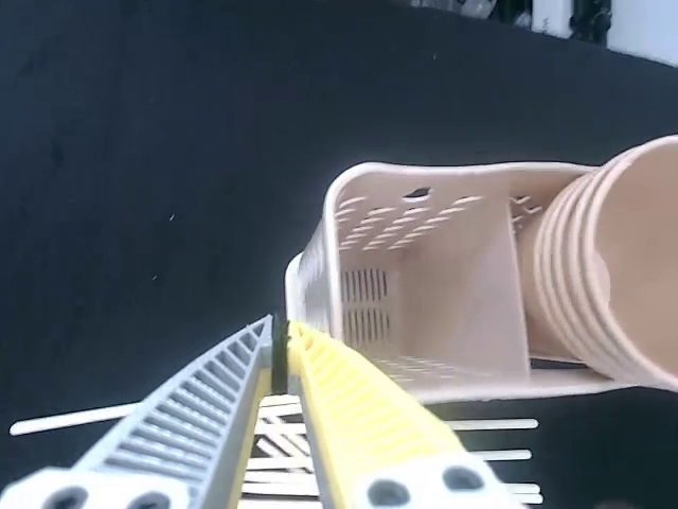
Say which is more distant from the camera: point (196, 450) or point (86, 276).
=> point (86, 276)
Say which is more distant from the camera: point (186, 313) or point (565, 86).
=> point (565, 86)
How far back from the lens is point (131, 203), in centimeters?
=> approximately 29.4 cm
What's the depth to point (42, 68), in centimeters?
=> approximately 29.9 cm
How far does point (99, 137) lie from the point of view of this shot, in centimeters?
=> approximately 29.7 cm
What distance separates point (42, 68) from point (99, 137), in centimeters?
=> approximately 5.7 cm
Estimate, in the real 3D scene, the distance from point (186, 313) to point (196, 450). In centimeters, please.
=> approximately 21.5 cm
